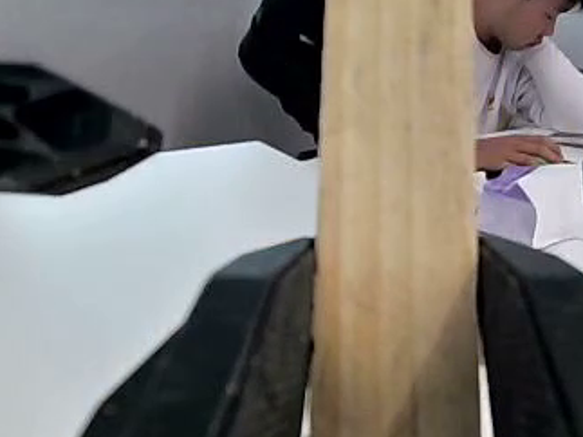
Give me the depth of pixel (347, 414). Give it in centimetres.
8.7cm
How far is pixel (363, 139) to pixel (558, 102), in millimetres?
1210mm
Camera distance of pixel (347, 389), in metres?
0.088m
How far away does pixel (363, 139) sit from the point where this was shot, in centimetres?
10.0cm
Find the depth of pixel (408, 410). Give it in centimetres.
8.5cm
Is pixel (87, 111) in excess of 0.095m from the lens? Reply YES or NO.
YES
